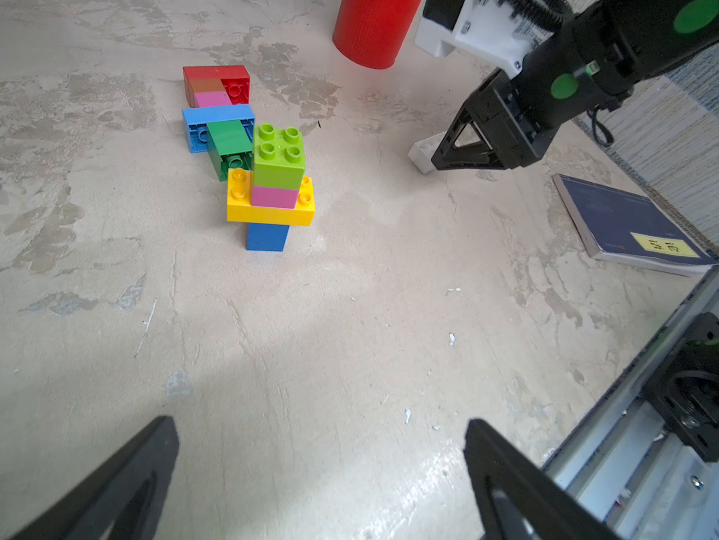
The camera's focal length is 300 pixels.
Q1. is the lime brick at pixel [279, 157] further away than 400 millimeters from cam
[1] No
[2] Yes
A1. 1

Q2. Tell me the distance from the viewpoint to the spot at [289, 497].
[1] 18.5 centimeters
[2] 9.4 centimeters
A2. 1

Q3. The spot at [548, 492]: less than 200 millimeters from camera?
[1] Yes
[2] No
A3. 1

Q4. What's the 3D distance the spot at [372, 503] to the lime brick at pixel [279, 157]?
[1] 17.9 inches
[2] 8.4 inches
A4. 2

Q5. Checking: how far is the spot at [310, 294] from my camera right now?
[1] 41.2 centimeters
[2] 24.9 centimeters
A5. 2

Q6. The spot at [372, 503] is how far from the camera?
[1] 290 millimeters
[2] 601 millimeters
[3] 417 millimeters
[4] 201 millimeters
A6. 4

